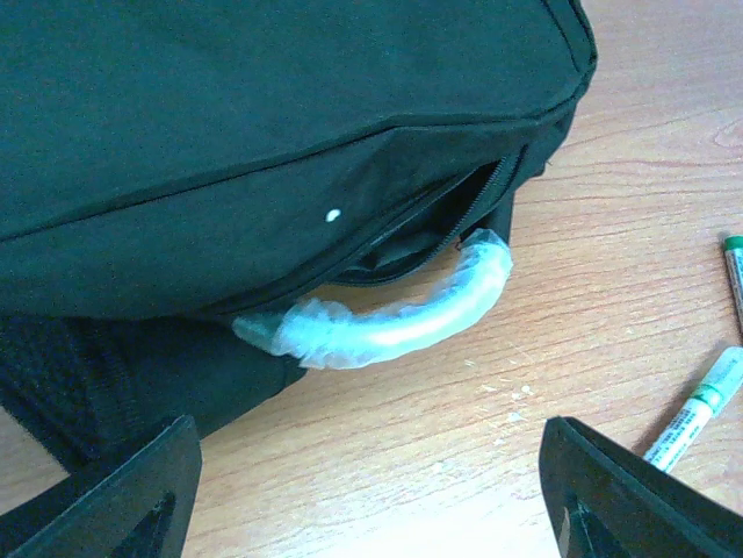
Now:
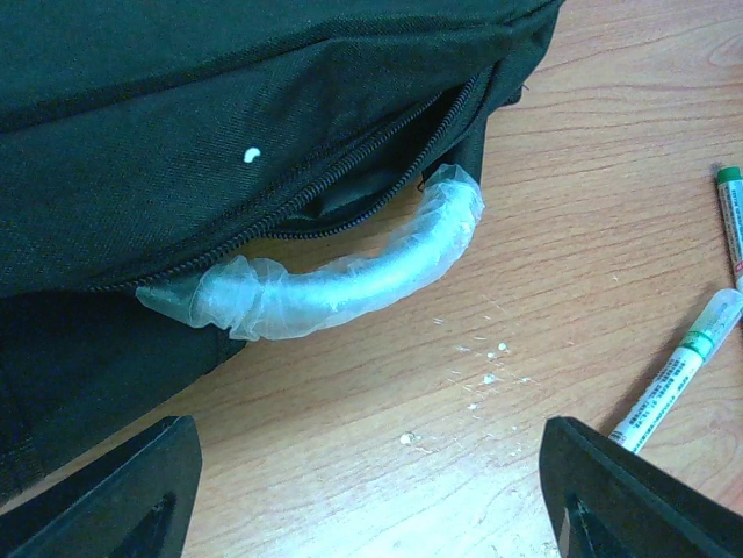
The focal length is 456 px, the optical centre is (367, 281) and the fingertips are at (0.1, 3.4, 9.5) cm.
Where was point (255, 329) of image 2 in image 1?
[325, 359]
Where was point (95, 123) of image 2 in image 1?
[225, 191]
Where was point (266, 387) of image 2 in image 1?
[317, 413]
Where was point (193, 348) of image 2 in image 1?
[264, 374]
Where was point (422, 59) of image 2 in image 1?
[464, 143]
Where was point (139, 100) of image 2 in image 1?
[256, 174]
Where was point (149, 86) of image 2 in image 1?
[263, 165]
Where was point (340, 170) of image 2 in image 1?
[395, 229]
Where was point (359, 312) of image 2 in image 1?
[407, 349]
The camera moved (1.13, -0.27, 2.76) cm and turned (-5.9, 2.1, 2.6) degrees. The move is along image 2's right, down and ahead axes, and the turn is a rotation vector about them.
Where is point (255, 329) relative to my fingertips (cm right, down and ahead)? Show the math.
Same point in image 1: (325, 359)
Lens distortion: small
With the camera's turn undone = (325, 359) rotated by (5.9, -2.1, -2.6) degrees = (311, 314)
Disparity in x = 311 - 255 = 56 px
Pixels from centre = 311 - 367 = -56 px
Depth = (focal length × move right - pixels from centre × move ahead) / disparity = (456 × 1.13 - (-56) × 2.76) / 56 = (515.28 - (-154.56)) / 56 = 669.84 / 56 = 12.0 cm
Right of the camera = (x - centre x) × depth / focal length = (255 - 367) × 12.0 / 456 = -2.9 cm
Down from the camera = (y - centre y) × depth / focal length = (329 - 281) × 12.0 / 456 = 1.3 cm
From the fingertips = (right, down, depth) - fingertips = (-2.9, 1.3, 12.0) - (0.1, 3.4, 9.5) = (-3.0, -2.1, 2.5) cm
Between the fingers? no
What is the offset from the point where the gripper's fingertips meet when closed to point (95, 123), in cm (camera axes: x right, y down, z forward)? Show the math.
Same point in image 1: (225, 191)
Lens distortion: small
With the camera's turn undone = (225, 191) rotated by (5.9, -2.1, -2.6) degrees = (197, 147)
Disparity in x = 197 - 95 = 102 px
Pixels from centre = 197 - 367 = -170 px
Depth = (focal length × move right - pixels from centre × move ahead) / disparity = (456 × 1.13 - (-170) × 2.76) / 102 = (515.28 - (-469.2)) / 102 = 984.48 / 102 = 9.7 cm
Right of the camera = (x - centre x) × depth / focal length = (95 - 367) × 9.7 / 456 = -5.8 cm
Down from the camera = (y - centre y) × depth / focal length = (123 - 281) × 9.7 / 456 = -3.4 cm
From the fingertips = (right, down, depth) - fingertips = (-5.8, -3.4, 9.7) - (0.1, 3.4, 9.5) = (-5.9, -6.8, 0.2) cm
Between the fingers? no
